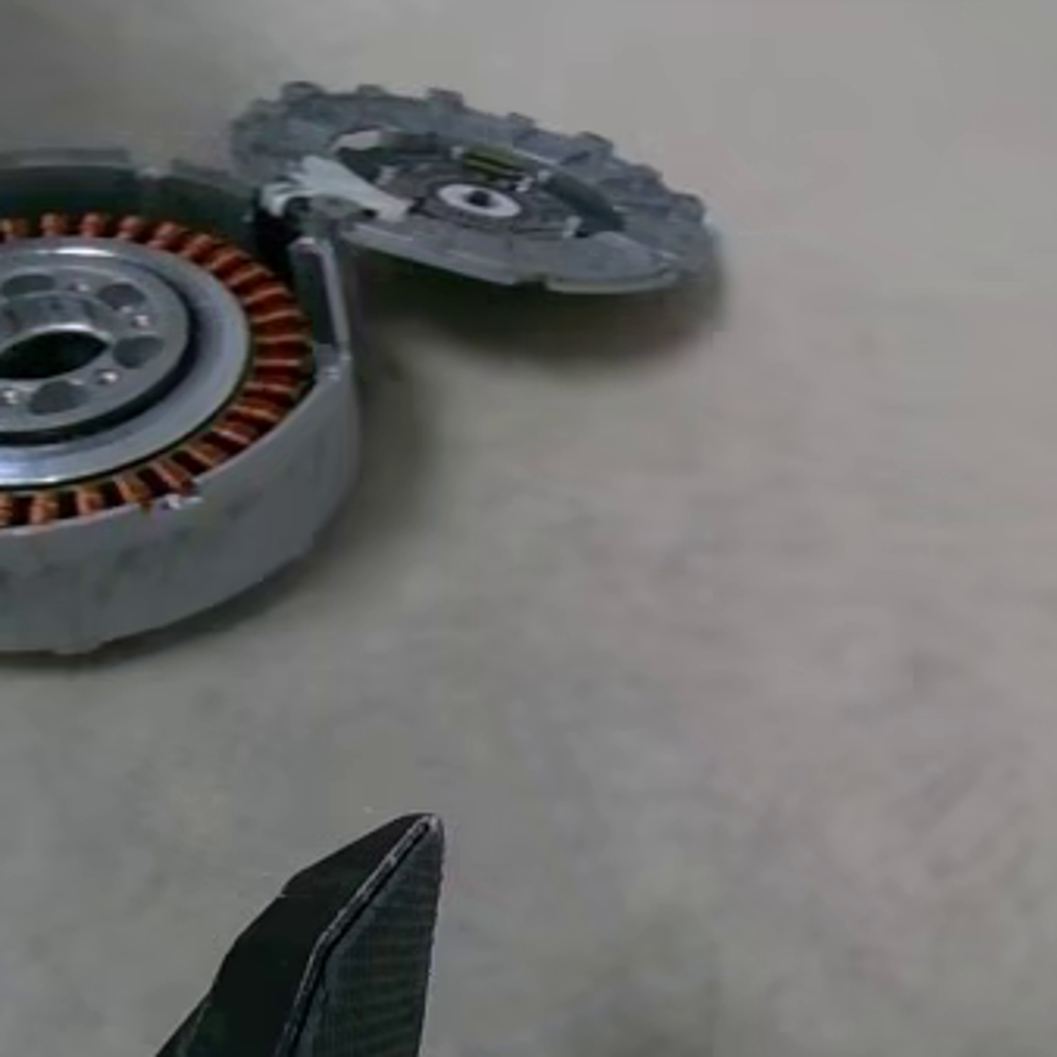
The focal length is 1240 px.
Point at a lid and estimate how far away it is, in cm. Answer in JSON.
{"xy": [445, 182], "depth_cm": 22.1}
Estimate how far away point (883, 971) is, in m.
0.150
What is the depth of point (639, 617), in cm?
17.8
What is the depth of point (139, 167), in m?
0.197
